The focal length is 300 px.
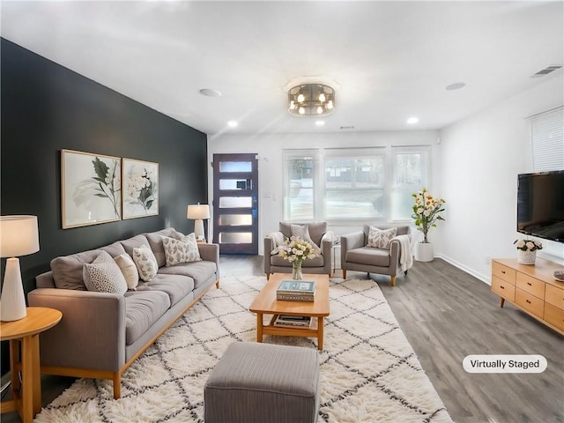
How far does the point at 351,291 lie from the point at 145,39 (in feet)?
11.7

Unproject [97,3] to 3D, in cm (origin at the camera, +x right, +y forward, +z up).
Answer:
(-116, 189, 131)

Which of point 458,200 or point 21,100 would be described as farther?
point 458,200

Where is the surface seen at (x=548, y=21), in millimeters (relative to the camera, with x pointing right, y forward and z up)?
(1883, 2127, 1341)

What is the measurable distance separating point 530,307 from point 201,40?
3.85 m

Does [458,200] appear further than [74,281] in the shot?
Yes

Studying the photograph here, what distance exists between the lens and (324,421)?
1.80m

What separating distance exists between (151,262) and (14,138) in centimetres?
155

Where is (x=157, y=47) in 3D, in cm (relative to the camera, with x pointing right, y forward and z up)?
(-101, 245, 134)

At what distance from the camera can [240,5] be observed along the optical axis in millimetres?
1915

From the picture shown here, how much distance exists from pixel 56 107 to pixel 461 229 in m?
5.81

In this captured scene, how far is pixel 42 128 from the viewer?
8.52 feet

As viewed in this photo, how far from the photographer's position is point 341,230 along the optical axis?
6227mm

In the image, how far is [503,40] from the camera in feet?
7.75

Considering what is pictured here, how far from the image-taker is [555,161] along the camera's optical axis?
10.7ft

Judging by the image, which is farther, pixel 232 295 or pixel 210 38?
pixel 232 295

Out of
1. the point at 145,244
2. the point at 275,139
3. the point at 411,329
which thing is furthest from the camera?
the point at 275,139

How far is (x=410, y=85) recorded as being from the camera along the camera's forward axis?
3.42m

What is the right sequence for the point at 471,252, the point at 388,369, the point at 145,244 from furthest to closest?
the point at 471,252, the point at 145,244, the point at 388,369

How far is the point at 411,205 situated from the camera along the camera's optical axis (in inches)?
241

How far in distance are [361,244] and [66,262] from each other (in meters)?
3.93

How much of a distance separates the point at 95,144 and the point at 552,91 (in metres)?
4.96

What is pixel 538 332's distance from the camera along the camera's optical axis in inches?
112
